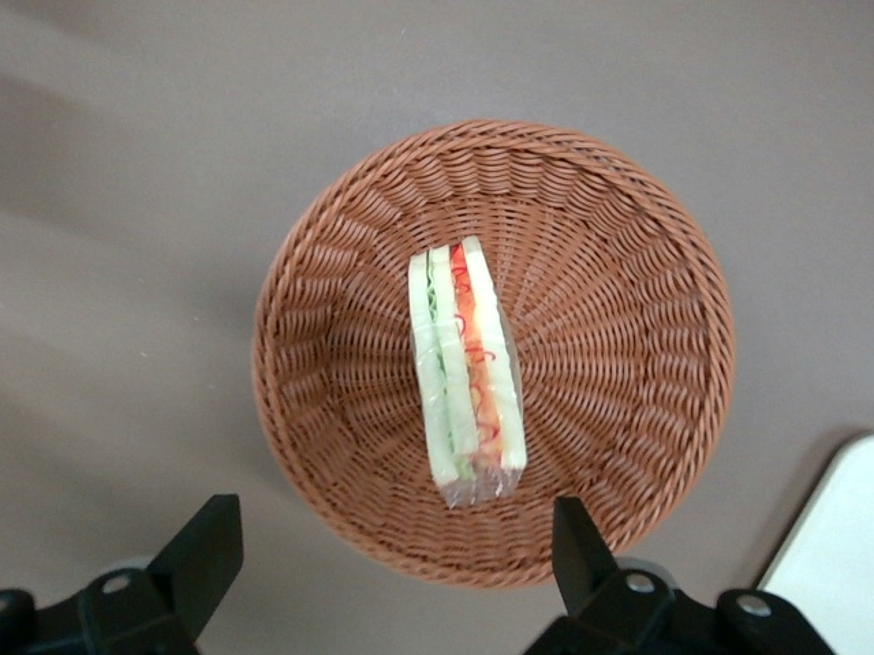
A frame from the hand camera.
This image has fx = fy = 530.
<question>Relative to the TCP, is the cream tray located at [833, 546] off to the right? Return JSON.</question>
<answer>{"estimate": true}</answer>
<question>Relative to the gripper's current aim, how far over and up or down is the sandwich located at [464, 375], in millimeters? Return JSON. Use signs: + is left and down.</question>
<answer>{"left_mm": -26, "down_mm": -11}</answer>
<question>How much left-right adjustment before the fingers are lined up with the round reddish-brown wicker basket located at [615, 341], in millimeters? Return JSON. Count left as positive.</question>
<answer>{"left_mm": -132}</answer>
<question>Compute the distance along the gripper's forward axis from the finger tips to the cream tray located at [833, 546]. Measure in millimeters. Return JSON.</question>
<answer>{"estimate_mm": 210}</answer>
<question>How much reach is still needed along the approach axis to get level with the sandwich located at [464, 375], in millimeters? Return JSON.</question>
<answer>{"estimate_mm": 118}</answer>
<question>Determine the axial distance between the fingertips and the round reddish-brown wicker basket located at [615, 341]. Measure in millimeters. Return JSON.</question>
<answer>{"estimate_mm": 200}</answer>
